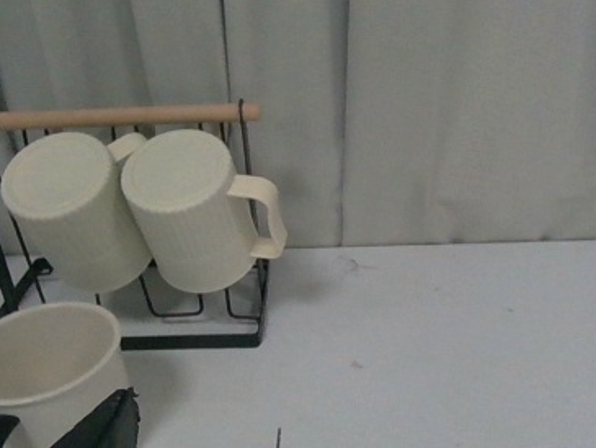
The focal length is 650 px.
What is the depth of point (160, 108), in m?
0.49
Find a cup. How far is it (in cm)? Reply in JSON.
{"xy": [186, 193], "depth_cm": 42.3}
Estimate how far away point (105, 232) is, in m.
0.45
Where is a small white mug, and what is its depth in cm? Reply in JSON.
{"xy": [59, 185], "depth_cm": 42.6}
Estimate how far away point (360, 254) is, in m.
0.65
